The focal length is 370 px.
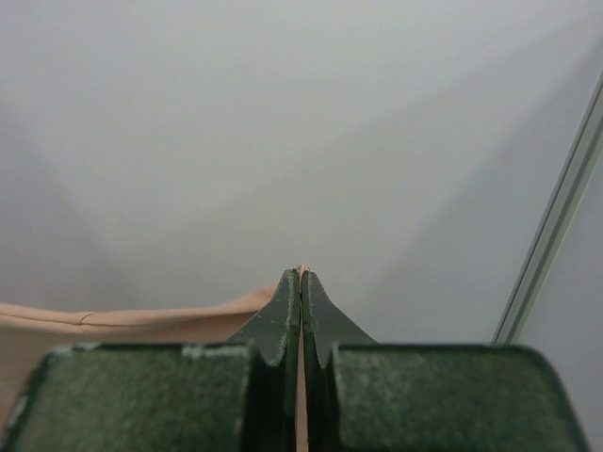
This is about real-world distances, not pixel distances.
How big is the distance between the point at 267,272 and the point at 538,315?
494mm

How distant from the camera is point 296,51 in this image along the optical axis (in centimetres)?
59.4

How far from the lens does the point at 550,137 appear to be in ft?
1.92

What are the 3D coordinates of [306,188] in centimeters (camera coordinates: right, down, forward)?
(0.3, -7.5, 67.2)

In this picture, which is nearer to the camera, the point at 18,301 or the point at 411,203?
the point at 411,203

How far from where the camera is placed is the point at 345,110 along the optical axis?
0.62m

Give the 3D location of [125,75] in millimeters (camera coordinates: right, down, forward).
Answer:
(-315, -271, 642)

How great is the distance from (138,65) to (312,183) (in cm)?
36.5

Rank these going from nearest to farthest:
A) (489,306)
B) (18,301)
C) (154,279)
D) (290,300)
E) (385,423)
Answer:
(385,423)
(290,300)
(489,306)
(154,279)
(18,301)

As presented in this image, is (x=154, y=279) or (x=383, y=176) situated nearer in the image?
(x=383, y=176)

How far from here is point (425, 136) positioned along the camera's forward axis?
0.61 meters

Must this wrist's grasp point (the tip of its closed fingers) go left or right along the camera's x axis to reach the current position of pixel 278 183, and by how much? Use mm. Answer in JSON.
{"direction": "left", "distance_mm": 47}

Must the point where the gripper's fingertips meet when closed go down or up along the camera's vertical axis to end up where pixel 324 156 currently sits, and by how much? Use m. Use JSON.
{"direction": "up", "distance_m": 0.148}

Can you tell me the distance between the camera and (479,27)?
550 mm

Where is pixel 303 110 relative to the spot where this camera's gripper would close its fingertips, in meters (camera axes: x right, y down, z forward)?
(-0.001, -0.222, 0.476)

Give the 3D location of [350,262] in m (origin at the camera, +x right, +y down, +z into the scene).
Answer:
(0.088, 0.062, 0.712)

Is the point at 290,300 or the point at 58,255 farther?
the point at 58,255

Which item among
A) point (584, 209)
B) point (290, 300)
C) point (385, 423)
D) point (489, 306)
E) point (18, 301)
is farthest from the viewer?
point (18, 301)

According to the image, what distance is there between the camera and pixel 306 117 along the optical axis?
628mm

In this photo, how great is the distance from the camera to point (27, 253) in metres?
0.81

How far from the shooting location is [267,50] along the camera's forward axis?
599 mm

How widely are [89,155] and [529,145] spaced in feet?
2.59

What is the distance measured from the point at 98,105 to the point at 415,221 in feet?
2.02

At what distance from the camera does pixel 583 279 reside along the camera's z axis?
1.751 feet

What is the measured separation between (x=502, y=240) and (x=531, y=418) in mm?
708

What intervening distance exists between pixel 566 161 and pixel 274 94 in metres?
0.49

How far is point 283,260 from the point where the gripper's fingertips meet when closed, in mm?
585
